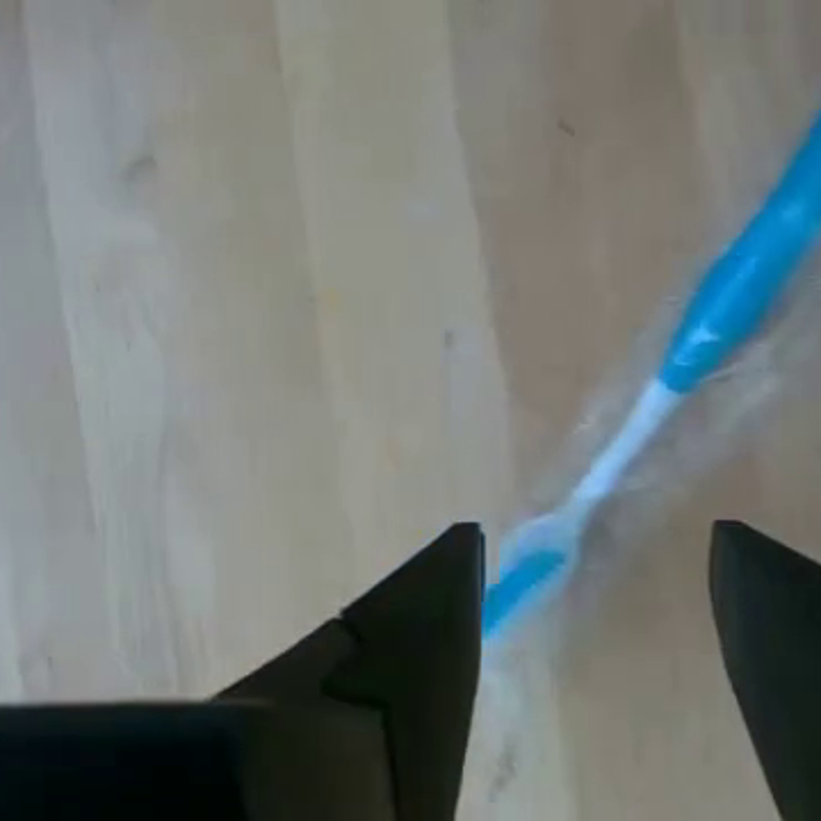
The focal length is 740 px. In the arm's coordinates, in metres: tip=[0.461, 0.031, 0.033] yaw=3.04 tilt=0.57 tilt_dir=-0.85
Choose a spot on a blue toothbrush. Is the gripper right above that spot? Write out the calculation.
Blue toothbrush: pixel (758, 252)
Spot straight below the gripper: (654, 521)
Gap right in the image ≈ 0.020 m
Gap up in the image ≈ 0.048 m
Image right, in the arm's axes = (cos(yaw), sin(yaw)) = (cos(3.04), sin(3.04)) = (-0.995, 0.101)
Image up, in the arm's axes = (-sin(yaw), cos(yaw)) = (-0.101, -0.995)
Move = gap right × image right + gap up × image up = 0.020 × (-0.995, 0.101) + 0.048 × (-0.101, -0.995) = (-0.025, -0.046) m
Target = tip + move = (0.461, 0.031) + (-0.025, -0.046) = (0.436, -0.015) m
Distance to move = √((-0.025)² + (-0.046)²) = 0.052 m
Lined up (within 0.02 m)? 0.052 ≥ 0.02, so no
